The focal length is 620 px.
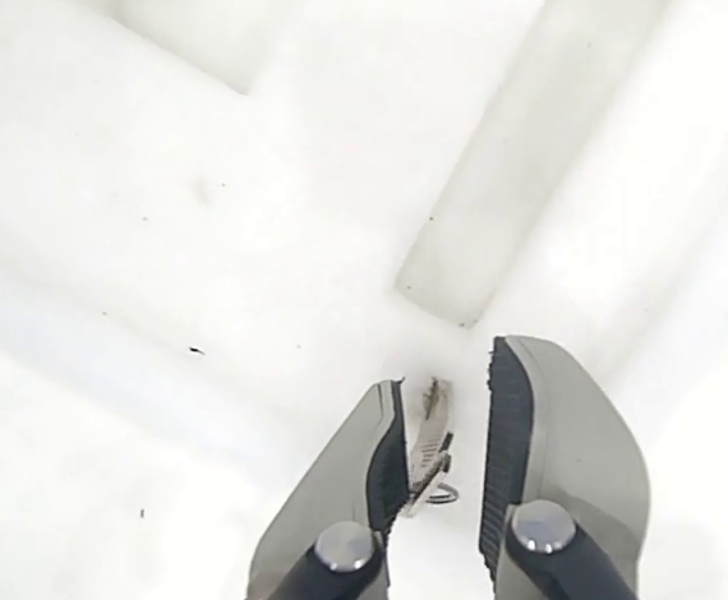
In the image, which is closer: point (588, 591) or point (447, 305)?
point (588, 591)

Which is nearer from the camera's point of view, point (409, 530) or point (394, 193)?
point (394, 193)

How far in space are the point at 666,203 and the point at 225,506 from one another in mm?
163

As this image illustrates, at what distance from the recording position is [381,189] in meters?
0.161

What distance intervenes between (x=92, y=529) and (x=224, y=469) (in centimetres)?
5.6

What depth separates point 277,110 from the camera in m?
0.164

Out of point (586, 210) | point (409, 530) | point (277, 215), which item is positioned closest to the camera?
point (586, 210)

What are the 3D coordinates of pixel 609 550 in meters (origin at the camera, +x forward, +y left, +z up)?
(0.080, -0.034, -0.036)

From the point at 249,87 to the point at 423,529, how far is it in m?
0.138

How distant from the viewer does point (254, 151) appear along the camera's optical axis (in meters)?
0.168

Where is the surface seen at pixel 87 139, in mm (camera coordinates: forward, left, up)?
(173, 71, 40)

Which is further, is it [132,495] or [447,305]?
[132,495]

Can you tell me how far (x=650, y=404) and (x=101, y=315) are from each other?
16.3cm

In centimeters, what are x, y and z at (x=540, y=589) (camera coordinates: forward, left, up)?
(7.2, -2.2, -3.7)

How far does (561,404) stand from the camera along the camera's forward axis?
0.309ft

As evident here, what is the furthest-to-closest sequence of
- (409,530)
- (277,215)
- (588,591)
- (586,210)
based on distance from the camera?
(409,530) > (277,215) > (586,210) > (588,591)

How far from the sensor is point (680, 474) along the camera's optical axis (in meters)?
0.172

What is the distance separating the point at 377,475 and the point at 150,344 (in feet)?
0.361

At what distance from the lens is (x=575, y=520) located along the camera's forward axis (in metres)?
0.083

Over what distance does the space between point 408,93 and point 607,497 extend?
0.107 meters

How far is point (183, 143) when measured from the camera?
0.169m

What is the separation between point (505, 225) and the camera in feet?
0.513

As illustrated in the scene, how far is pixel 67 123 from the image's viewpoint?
0.567 ft
